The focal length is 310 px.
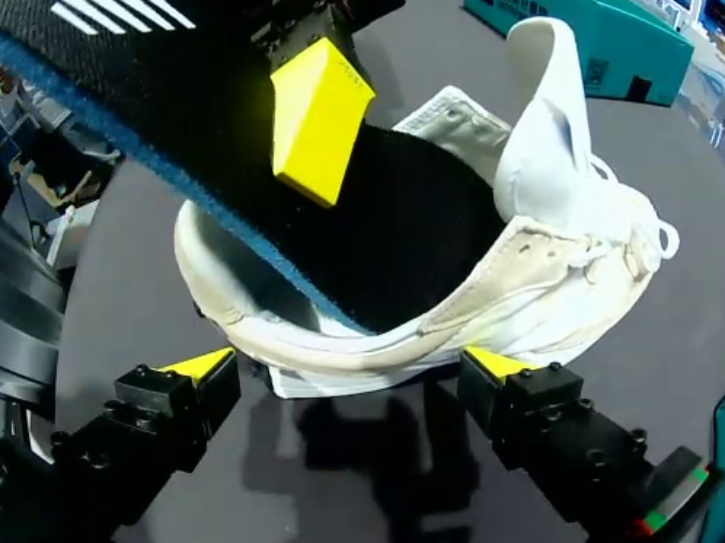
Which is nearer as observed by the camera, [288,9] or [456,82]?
[288,9]

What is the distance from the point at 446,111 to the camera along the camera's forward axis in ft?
0.342

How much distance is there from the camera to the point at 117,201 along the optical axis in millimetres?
274

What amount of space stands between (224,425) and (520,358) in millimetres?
179

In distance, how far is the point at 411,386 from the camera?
6.75 inches

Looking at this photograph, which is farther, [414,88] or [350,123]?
[414,88]

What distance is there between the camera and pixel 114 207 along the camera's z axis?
27.0cm

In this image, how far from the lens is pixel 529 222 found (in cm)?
7.7

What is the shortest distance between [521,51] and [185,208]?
137 mm

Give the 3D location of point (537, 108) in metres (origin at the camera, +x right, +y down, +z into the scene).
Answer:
(0.046, -0.040, 0.061)

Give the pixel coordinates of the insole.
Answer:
[95, 41]

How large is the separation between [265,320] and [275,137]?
0.062 metres

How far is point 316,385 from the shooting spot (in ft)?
0.526

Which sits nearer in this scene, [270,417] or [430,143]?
[430,143]

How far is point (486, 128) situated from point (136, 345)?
0.903ft

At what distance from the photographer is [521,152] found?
0.066 m

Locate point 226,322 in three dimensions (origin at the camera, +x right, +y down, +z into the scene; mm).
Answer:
(-47, 19, 100)

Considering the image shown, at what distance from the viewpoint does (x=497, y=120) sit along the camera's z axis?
103 millimetres
